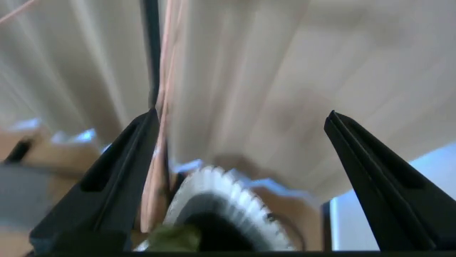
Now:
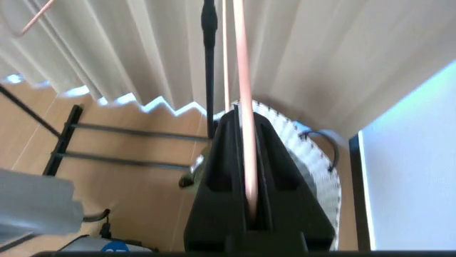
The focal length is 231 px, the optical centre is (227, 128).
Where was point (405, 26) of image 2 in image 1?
[384, 111]
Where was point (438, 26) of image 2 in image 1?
[416, 118]
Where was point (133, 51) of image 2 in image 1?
[93, 96]
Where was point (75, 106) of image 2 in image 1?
[21, 141]
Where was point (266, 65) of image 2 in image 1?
[240, 126]
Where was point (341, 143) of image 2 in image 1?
[314, 207]
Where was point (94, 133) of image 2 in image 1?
[38, 175]
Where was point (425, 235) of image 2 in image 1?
out of view
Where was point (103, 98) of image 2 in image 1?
[58, 134]
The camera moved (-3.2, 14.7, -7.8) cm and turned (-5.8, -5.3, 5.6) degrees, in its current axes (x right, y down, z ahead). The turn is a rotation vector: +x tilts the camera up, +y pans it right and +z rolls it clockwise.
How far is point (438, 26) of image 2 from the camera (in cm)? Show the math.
In image 1: (416, 118)
Lens distortion: small
Corrected for the turn = (416, 118) rotated by (5.8, 5.3, -5.6) degrees = (455, 71)
Disparity in y = 71 - 26 = 45 px
Pixels from centre = 71 - 128 = -57 px
Depth = (focal length × move down - pixels from centre × move ahead) / disparity = (231 × 14.7 - (-57) × (-7.8)) / 45 = (3395.7 - 444.6) / 45 = 2951.1 / 45 = 65.6 cm
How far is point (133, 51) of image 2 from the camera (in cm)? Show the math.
In image 1: (93, 96)
Lens distortion: small
Corrected for the turn = (93, 96) rotated by (5.8, 5.3, -5.6) degrees = (115, 86)
Disparity in y = 86 - 51 = 35 px
Pixels from centre = 86 - 128 = -42 px
Depth = (focal length × move down - pixels from centre × move ahead) / disparity = (231 × 14.7 - (-42) × (-7.8)) / 35 = (3395.7 - 327.6) / 35 = 3068.1 / 35 = 87.7 cm
